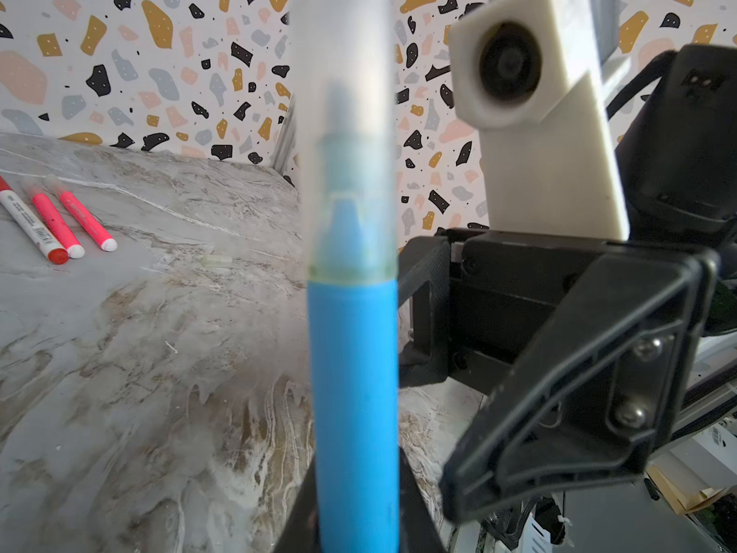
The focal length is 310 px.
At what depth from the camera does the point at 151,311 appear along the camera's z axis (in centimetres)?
33.0

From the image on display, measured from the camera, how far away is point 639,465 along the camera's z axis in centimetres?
9.9

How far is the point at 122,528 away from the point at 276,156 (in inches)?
32.44

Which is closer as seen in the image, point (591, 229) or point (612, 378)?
point (612, 378)

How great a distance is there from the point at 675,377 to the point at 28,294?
0.44m

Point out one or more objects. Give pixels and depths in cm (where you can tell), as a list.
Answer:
- frosted clear pen cap [344, 143]
- white-bodied red pen [21, 215]: 32.0 cm

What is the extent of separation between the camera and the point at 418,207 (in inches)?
29.18

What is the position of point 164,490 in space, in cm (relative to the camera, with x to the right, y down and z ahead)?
(-15.1, 14.8, 22.2)

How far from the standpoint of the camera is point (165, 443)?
24.5 cm

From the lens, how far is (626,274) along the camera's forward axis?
0.09m

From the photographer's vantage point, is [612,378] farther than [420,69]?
No

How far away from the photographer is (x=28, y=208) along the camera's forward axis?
1.148 feet

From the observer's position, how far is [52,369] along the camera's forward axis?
0.24 m

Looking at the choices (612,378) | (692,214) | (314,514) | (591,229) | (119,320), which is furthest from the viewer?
(119,320)

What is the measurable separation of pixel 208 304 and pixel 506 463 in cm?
37.5

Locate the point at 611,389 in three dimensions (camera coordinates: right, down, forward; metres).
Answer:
(0.074, 0.032, 0.095)

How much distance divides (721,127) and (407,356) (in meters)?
0.15

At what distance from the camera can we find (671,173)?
0.14 m
